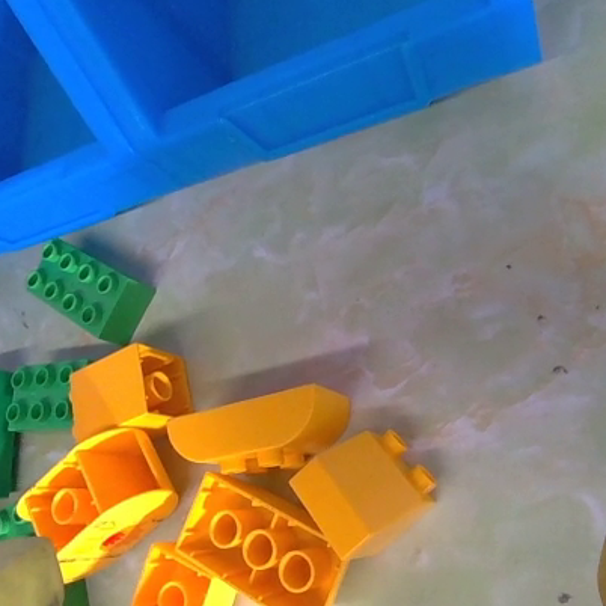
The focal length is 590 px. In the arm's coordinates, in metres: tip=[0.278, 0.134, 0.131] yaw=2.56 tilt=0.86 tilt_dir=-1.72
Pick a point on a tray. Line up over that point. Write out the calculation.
Tray: pixel (285, 94)
Going straight down, the gripper lands at: (488, 539)
Error right in the picture ≈ -0.044 m
Error up in the picture ≈ 0.154 m
Picture right, in the arm's axes = (cos(yaw), sin(yaw)) = (cos(2.56), sin(2.56)) = (-0.836, 0.549)
Picture up, in the arm's axes = (-sin(yaw), cos(yaw)) = (-0.549, -0.836)
Move = error right × picture right + error up × picture up = -0.044 × (-0.836, 0.549) + 0.154 × (-0.549, -0.836) = (-0.048, -0.153) m
Target = tip + move = (0.278, 0.134) + (-0.048, -0.153) = (0.230, -0.019) m
Length of the move = √((-0.048)² + (-0.153)²) = 0.160 m
Already lined up (within 0.02 m)? 0.160 ≥ 0.02, so no
